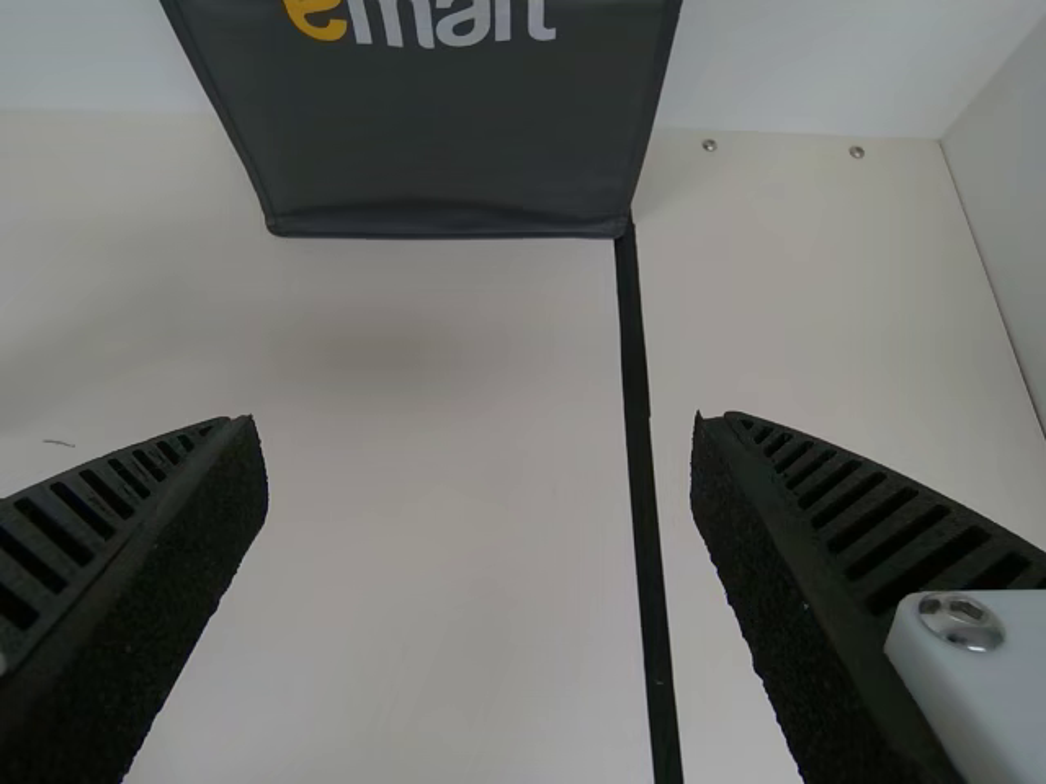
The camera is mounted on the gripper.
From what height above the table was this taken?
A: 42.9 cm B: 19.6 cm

A

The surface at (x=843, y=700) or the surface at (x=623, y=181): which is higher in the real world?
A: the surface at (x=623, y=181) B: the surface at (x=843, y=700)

B

